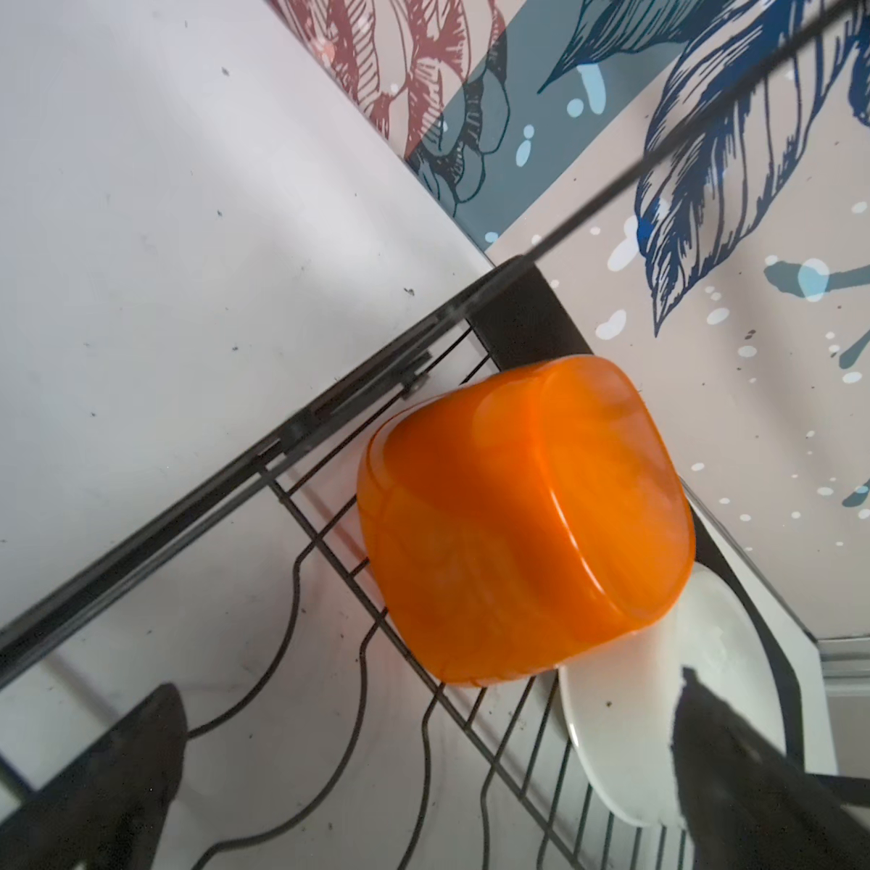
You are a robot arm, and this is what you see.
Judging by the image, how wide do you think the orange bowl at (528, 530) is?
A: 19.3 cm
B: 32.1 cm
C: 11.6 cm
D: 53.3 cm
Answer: C
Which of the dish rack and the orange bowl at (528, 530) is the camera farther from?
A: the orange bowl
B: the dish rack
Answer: B
